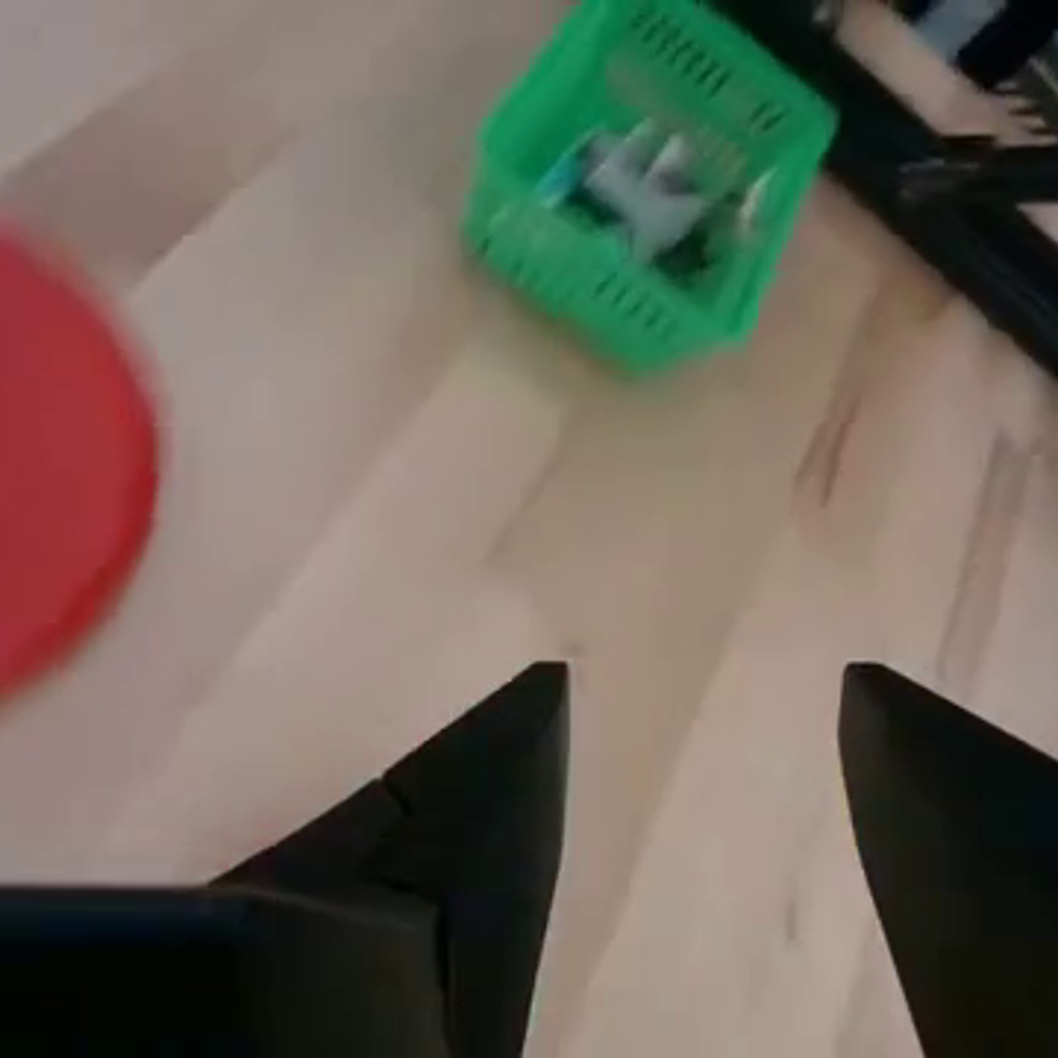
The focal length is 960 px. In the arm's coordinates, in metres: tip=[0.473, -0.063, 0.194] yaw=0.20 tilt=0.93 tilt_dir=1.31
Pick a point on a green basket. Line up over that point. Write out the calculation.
Green basket: pixel (648, 60)
Spot straight below the gripper: (288, 875)
Error right in the picture: about 0.096 m
Error up in the picture: about 0.348 m
Picture right, in the arm's axes = (cos(yaw), sin(yaw)) = (cos(0.20), sin(0.20)) = (0.980, 0.199)
Picture up, in the arm's axes = (-sin(yaw), cos(yaw)) = (-0.199, 0.980)
Move = error right * picture right + error up * picture up = 0.096 * (0.980, 0.199) + 0.348 * (-0.199, 0.980) = (0.025, 0.360) m
New position = tip + move = (0.473, -0.063) + (0.025, 0.360) = (0.498, 0.297) m
Length of the move = sqrt(0.025^2 + 0.360^2) = 0.361 m
Lined up before moving (within 0.02 m)? 0.361 >= 0.02, so no
